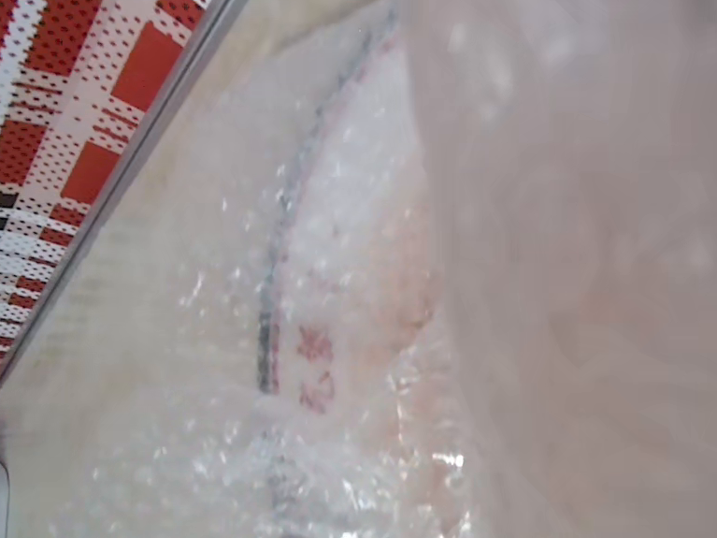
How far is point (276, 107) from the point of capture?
0.884ft

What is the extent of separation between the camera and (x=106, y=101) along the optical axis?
1.449 feet

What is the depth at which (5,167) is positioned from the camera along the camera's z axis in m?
0.49

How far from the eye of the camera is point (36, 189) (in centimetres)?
51.2

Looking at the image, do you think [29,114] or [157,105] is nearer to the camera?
[157,105]

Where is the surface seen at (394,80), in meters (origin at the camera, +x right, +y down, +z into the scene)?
(0.013, -0.054, 0.202)

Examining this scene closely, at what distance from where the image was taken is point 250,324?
269mm

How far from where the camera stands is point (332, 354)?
0.707 feet

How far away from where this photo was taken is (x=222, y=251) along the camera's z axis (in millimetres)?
299

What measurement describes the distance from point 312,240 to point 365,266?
34mm

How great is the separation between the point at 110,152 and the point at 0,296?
0.22 m

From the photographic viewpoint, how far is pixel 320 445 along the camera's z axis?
0.22 m

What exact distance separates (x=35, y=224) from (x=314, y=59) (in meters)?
0.37

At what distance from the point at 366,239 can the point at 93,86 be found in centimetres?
29.0

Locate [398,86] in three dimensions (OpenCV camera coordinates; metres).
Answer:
(0.014, -0.052, 0.200)

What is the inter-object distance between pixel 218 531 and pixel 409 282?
0.487 feet

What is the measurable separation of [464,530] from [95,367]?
0.33 meters

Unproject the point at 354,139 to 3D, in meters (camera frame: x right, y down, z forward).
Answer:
(0.001, -0.039, 0.216)

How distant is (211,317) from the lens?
0.30 meters
